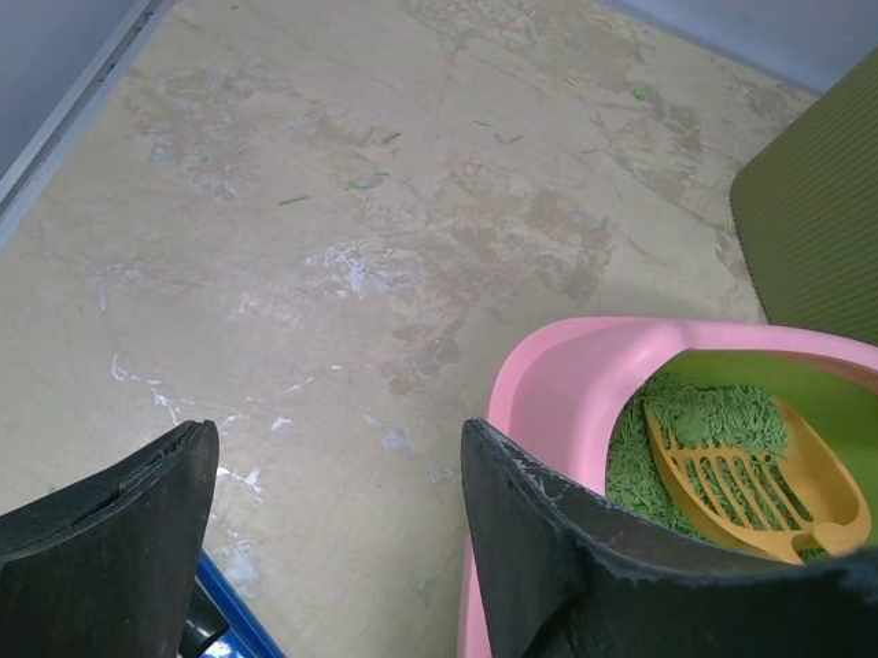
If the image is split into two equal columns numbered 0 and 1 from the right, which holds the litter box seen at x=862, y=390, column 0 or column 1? column 0
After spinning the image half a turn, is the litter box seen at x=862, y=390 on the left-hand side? yes
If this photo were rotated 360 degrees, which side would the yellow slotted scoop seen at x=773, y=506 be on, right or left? right
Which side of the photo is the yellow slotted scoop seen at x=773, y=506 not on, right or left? left
